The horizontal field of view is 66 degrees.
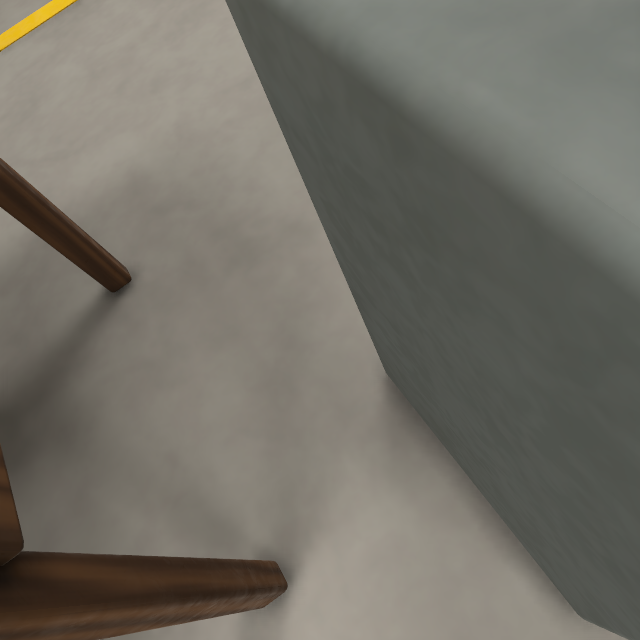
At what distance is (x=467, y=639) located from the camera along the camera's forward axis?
814mm

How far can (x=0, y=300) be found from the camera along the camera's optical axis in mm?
1471

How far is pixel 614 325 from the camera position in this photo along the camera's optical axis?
0.18m

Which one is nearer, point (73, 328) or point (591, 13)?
point (591, 13)

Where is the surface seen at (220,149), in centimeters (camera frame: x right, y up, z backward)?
(-30.4, 52.0, -150.6)

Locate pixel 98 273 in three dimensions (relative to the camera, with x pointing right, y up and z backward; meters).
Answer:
(-0.574, 0.120, -1.279)

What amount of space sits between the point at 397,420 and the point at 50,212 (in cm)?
88.0

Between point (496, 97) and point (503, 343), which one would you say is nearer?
point (496, 97)

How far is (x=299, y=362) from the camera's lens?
1118 millimetres

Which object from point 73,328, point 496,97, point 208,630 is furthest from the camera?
point 73,328

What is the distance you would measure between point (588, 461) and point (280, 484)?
79.3cm

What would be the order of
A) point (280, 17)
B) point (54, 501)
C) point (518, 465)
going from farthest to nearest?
point (54, 501), point (518, 465), point (280, 17)

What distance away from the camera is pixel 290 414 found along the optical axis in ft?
3.51

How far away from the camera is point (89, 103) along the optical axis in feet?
5.93

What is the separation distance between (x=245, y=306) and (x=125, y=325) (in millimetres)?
340

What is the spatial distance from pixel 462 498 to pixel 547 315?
2.550 feet

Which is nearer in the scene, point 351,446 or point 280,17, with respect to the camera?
point 280,17

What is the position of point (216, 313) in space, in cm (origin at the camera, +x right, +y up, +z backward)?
(-26.0, 1.6, -124.0)

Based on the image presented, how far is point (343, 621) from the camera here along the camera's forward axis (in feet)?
2.86

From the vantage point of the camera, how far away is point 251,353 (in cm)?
116.2

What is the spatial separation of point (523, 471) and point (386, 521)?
0.52m

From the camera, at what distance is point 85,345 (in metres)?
1.31

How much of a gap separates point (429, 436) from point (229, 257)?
69.1 cm
